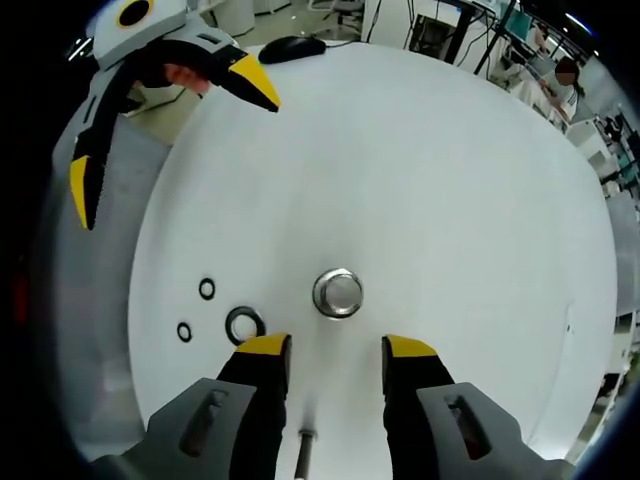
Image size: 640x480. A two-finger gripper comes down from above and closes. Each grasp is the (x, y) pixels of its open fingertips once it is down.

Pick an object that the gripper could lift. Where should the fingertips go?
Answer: [[324, 256], [350, 330]]

